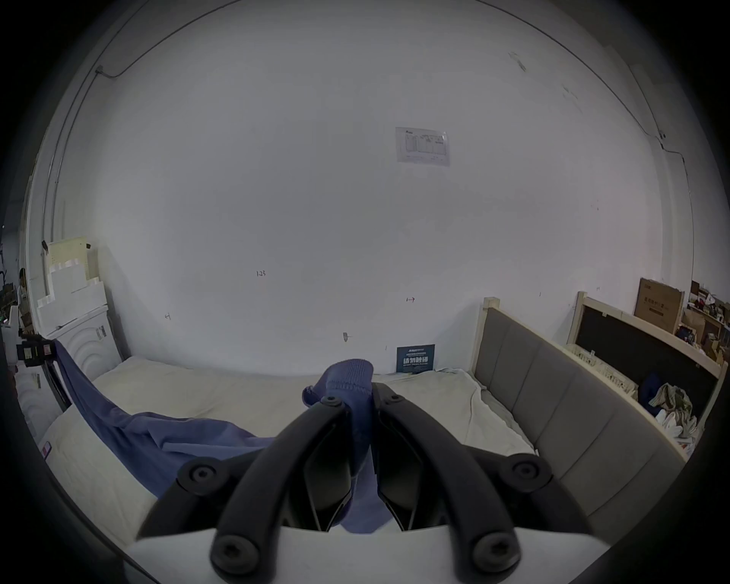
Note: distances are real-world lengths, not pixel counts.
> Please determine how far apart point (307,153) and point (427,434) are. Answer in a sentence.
The direct distance between point (307,153) and point (427,434) works out to 91.8 centimeters.
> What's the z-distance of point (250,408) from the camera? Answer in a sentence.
The distance between the camera and point (250,408) comes out to 65.6 centimeters.
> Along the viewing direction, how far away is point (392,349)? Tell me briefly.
Point (392,349) appears at a camera distance of 92.9 centimeters.
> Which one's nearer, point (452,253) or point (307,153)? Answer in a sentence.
For point (452,253) versus point (307,153), closer to the camera is point (307,153).
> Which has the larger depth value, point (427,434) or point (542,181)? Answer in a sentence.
Of the two, point (427,434) and point (542,181), the farther is point (542,181).
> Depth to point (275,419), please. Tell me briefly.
The depth at point (275,419) is 62.4 centimeters.
